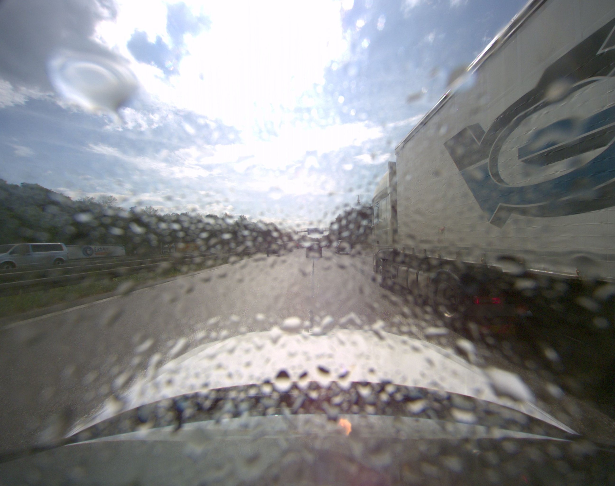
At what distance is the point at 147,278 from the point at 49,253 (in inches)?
608

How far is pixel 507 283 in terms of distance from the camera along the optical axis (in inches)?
123

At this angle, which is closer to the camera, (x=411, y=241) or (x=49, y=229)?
(x=411, y=241)

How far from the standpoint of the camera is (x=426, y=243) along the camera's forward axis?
4.61 metres

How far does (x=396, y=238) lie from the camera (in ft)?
22.3

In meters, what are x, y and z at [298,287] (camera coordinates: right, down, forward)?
(-0.46, 1.54, 7.80)

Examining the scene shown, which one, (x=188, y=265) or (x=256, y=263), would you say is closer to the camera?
(x=188, y=265)

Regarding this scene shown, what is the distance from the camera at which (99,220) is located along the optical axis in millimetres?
58727

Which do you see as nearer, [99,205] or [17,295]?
[17,295]

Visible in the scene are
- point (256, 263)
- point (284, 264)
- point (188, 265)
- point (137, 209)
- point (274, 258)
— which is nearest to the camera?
point (188, 265)

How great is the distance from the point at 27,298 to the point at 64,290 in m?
0.87

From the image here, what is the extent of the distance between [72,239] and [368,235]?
95786 millimetres

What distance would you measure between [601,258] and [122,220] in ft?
326

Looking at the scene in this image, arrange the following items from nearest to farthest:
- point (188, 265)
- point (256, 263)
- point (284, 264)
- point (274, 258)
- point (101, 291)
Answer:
1. point (101, 291)
2. point (188, 265)
3. point (284, 264)
4. point (256, 263)
5. point (274, 258)

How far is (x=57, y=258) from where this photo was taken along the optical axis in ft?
58.9

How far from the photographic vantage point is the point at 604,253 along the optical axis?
1.81 m

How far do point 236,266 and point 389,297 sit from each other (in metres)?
11.7

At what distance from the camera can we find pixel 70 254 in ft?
62.4

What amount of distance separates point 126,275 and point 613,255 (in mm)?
11905

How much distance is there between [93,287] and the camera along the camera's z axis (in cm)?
742

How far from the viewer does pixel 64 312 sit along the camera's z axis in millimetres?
5348

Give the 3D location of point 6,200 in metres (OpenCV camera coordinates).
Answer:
(-66.97, -8.93, 50.49)

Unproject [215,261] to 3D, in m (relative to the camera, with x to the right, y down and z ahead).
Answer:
(-7.39, 1.50, 17.69)
